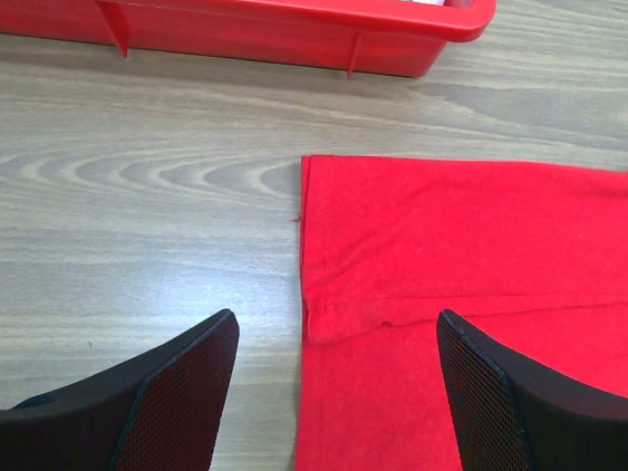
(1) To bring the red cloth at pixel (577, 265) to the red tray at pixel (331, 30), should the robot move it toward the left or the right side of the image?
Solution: left
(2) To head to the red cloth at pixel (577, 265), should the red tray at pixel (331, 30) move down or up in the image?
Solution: down
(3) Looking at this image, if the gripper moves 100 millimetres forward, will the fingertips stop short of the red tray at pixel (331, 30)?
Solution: yes
